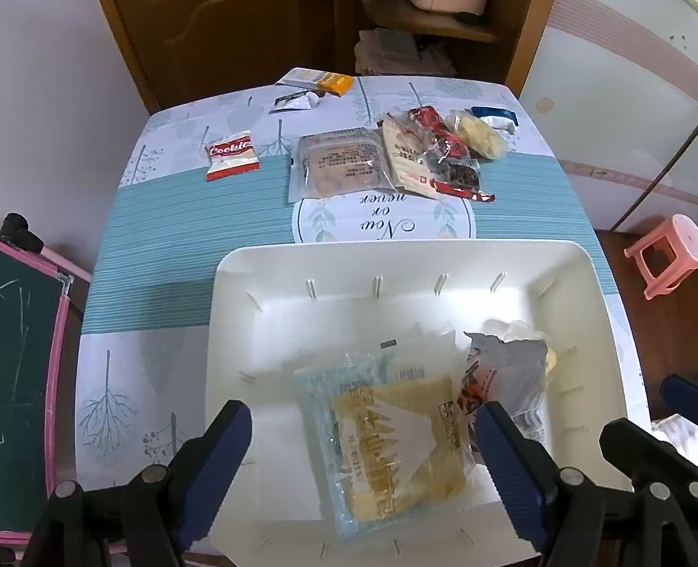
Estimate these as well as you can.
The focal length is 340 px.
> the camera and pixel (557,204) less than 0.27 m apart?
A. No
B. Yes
A
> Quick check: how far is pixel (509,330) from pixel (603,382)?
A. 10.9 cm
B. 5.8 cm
A
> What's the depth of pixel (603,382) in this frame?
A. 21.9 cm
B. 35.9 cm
A
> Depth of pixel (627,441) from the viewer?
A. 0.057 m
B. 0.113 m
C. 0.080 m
C
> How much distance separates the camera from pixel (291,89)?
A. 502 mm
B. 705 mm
A
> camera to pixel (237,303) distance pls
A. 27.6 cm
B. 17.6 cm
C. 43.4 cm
A
